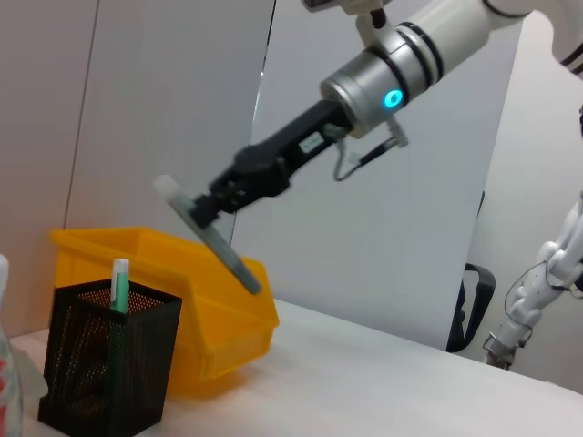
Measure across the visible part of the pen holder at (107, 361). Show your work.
Physical span: about 9.7 cm
Edge pixels: (47, 352), (170, 368)
Span in the image = sqrt((170 - 47)^2 + (368 - 352)^2) = 124 px
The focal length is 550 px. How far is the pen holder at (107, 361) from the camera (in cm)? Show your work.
Depth = focal length * physical span / span in the image = 550 * 9.7 / 124 = 43.0 cm
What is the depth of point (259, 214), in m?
0.985
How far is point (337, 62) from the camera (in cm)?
92.5
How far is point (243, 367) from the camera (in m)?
0.633
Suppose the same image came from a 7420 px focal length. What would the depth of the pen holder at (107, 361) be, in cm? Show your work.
Depth = focal length * physical span / span in the image = 7420 * 9.7 / 124 = 580.4 cm
